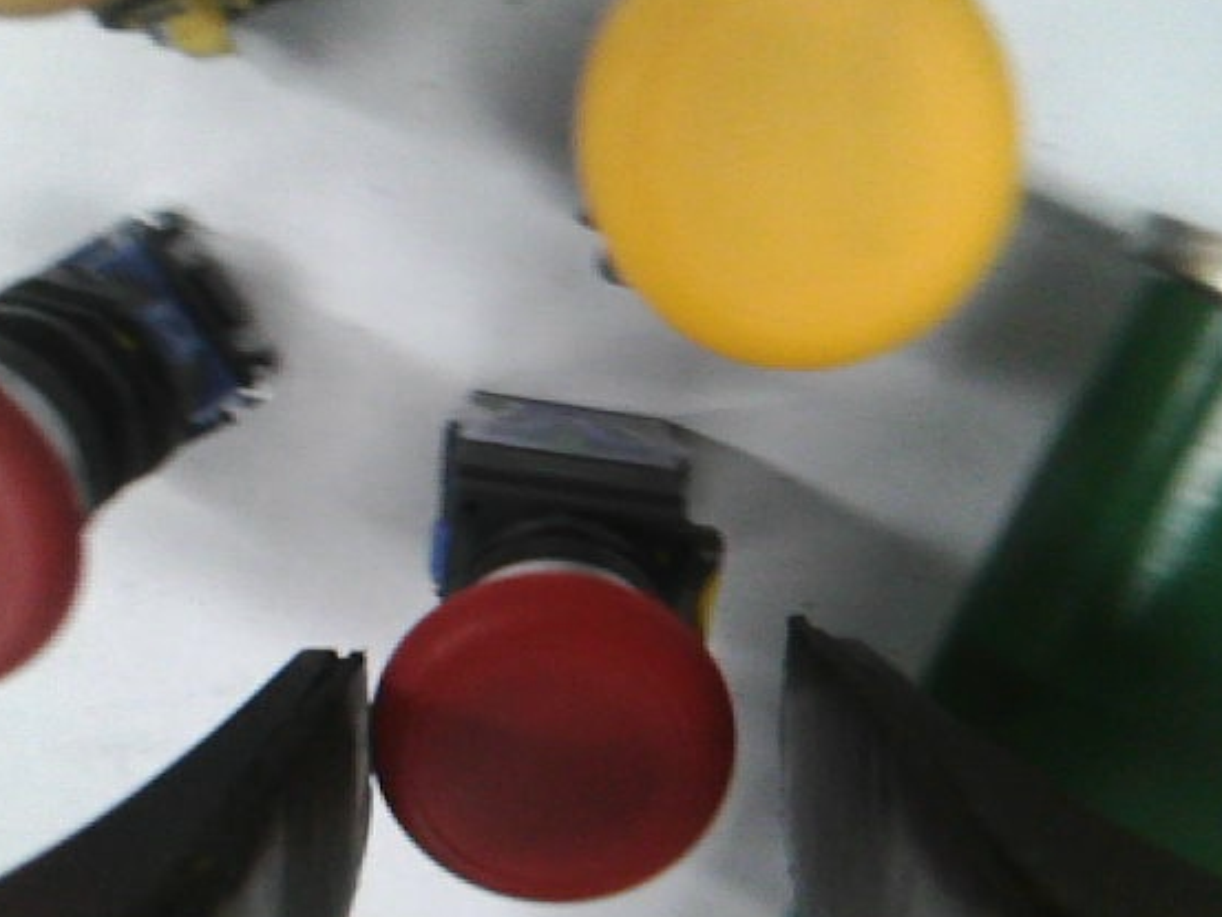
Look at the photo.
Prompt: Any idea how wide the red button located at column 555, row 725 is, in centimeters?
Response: 3.8 centimeters

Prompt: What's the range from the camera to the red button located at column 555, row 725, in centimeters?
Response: 11.2 centimeters

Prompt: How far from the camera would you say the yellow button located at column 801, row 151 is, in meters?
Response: 0.093 meters

